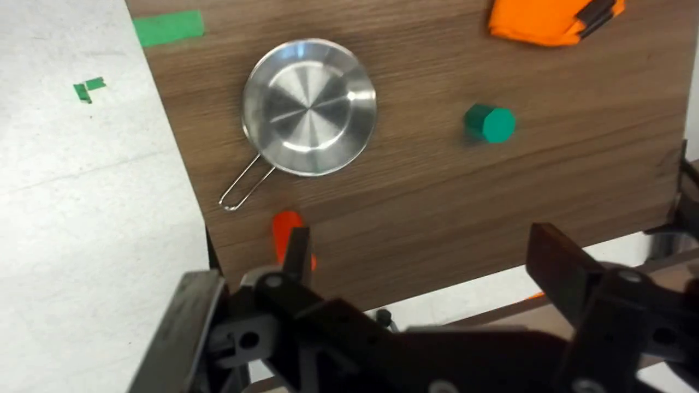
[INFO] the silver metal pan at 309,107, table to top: 0.02m
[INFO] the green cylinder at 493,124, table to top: 0.04m
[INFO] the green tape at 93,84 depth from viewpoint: 0.97m
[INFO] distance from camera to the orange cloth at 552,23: 0.43m
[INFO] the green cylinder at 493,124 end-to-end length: 0.06m
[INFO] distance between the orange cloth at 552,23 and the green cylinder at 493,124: 0.13m
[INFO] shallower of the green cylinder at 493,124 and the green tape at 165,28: the green tape
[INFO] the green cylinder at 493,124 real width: 0.04m
